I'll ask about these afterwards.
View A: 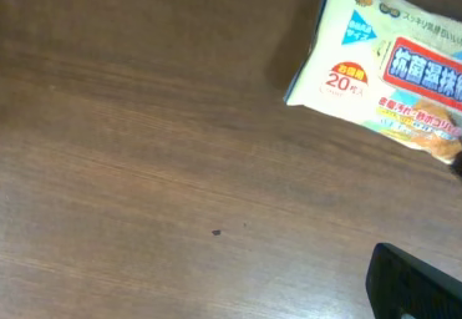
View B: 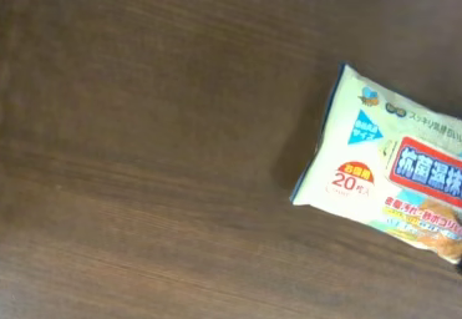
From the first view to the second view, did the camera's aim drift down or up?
up
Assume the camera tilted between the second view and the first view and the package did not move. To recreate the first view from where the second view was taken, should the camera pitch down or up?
down
